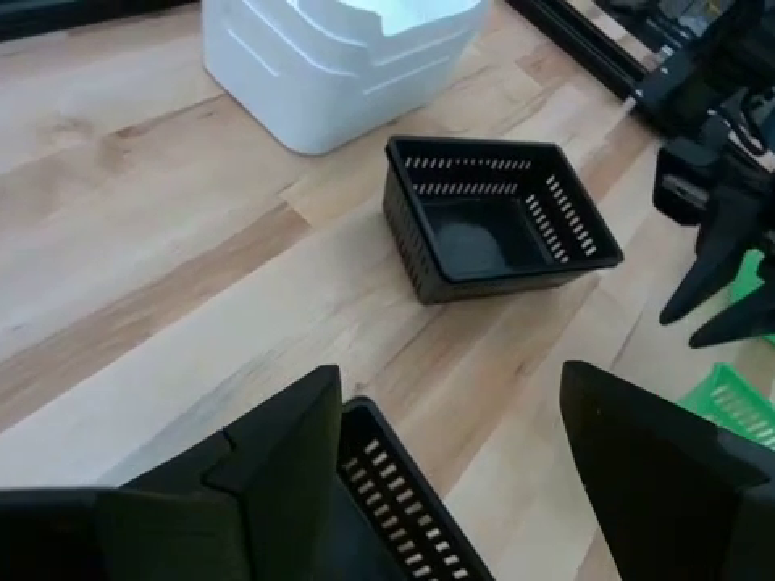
Query: Give me the fingertip distance to the green basket seen at (725, 401). In mm, please. No need to be exact. Just the number.
Result: 353
Query: Sideways move to line up with the askew white basket seen at (326, 65), please. In mm, please. No need to be exact.
Result: 58 to the left
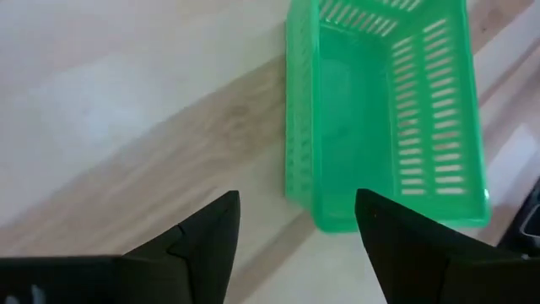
Query: Give me the fingertip distance to the green basket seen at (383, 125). In mm, please. No need to be exact. Just the number.
Result: 133
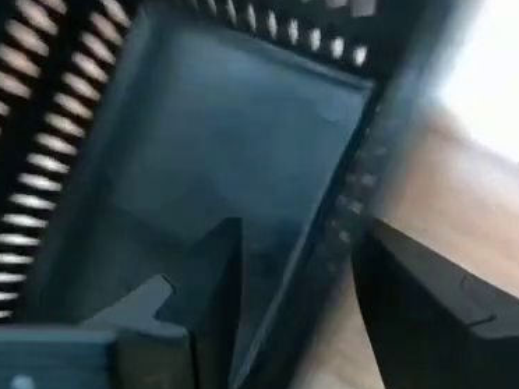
Query: Give me the fingertip distance to the basket seen at (186, 78). In mm, please. No need to be exact. Just the number.
Result: 82
